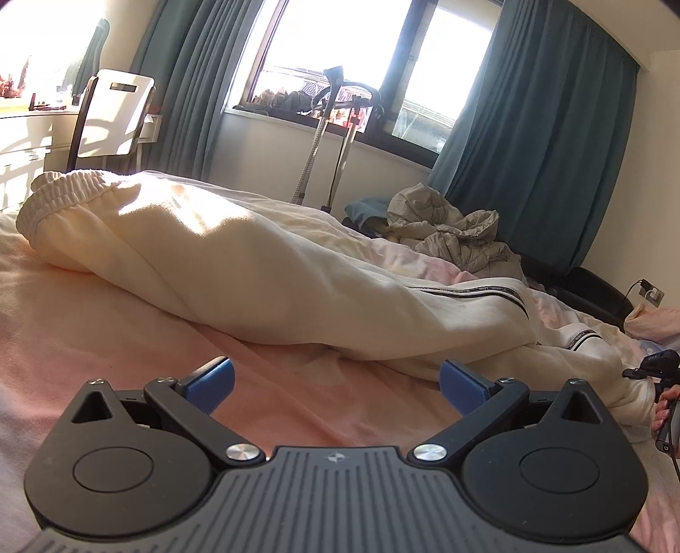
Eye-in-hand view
the bed at (85, 323) distance to camera - 17.9 centimeters
closer: the surface at (291, 51) or the surface at (273, 365) - The surface at (273, 365)
the surface at (102, 298) depth estimate - 20.8 centimeters
depth at the surface at (436, 392) - 29.1 centimeters
depth of the surface at (435, 107) - 159.9 centimeters
